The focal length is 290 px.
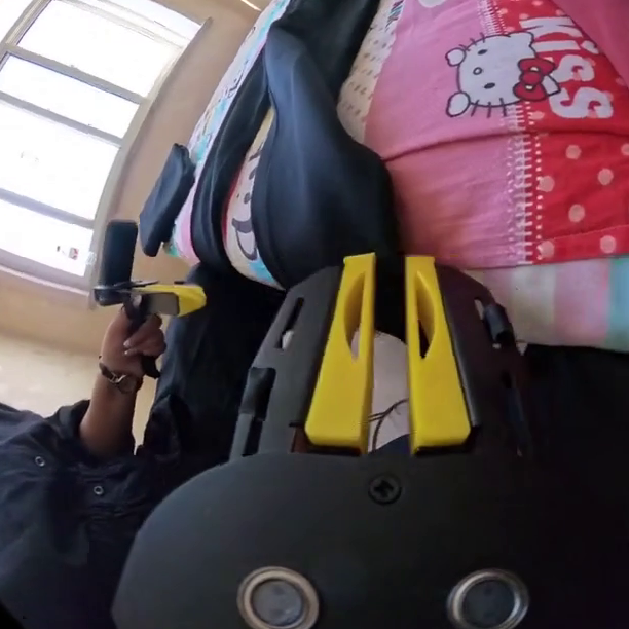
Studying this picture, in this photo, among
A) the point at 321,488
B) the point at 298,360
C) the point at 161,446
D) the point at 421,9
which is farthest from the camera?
the point at 161,446

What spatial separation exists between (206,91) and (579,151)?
194.0 centimetres

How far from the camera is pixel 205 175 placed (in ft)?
1.777

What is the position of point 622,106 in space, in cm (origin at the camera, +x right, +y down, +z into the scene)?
(14.2, -9.7, 5.8)

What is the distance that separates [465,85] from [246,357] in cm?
50.6

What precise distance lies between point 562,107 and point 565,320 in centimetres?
11.0

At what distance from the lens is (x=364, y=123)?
191mm

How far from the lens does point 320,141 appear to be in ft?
0.610

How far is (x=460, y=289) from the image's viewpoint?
0.088 metres

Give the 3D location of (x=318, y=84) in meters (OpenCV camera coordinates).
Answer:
(-0.008, -0.201, 0.208)

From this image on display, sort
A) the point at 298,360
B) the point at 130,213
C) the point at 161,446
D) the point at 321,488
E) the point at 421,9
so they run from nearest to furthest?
the point at 321,488
the point at 298,360
the point at 421,9
the point at 161,446
the point at 130,213

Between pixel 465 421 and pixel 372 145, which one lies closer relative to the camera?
pixel 465 421

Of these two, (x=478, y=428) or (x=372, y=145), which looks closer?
(x=478, y=428)

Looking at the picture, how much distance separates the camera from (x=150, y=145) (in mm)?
1333

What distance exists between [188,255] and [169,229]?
23.7cm

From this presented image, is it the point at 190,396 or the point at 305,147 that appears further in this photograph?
the point at 190,396

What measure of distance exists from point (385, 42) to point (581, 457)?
39.3cm

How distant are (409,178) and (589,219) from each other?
0.103 m

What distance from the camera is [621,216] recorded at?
0.068 m

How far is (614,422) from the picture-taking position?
8.4 centimetres

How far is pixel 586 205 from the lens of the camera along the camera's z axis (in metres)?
0.080

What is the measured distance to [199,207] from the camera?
0.530m

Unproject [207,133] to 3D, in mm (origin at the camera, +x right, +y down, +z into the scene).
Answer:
(-402, -589, 850)
